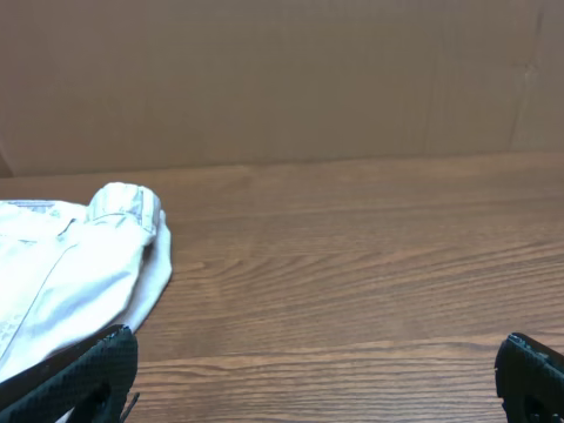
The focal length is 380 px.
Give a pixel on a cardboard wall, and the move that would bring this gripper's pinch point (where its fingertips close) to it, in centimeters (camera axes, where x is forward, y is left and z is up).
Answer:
(296, 82), offset (46.4, -1.4, 22.2)

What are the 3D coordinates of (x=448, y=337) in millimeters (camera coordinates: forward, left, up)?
(294, -134, -102)

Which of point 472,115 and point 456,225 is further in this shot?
point 472,115

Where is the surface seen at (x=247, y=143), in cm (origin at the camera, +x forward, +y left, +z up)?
(61.2, 5.3, 10.7)

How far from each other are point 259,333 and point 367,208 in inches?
9.05

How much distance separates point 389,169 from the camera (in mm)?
576

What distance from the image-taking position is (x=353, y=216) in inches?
18.28

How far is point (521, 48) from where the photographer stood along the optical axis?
0.523m

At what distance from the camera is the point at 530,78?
0.545m

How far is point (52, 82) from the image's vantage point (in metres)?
0.570

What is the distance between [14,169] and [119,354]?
26.87 inches

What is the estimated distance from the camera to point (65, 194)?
58.0 cm

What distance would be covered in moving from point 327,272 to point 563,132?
1.670ft

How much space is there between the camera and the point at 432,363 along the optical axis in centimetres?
27.5

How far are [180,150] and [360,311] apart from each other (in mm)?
414

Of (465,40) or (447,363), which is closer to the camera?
(447,363)

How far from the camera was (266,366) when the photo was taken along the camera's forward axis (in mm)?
289

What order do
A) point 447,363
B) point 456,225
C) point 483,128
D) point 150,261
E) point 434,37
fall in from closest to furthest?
point 447,363
point 150,261
point 456,225
point 434,37
point 483,128
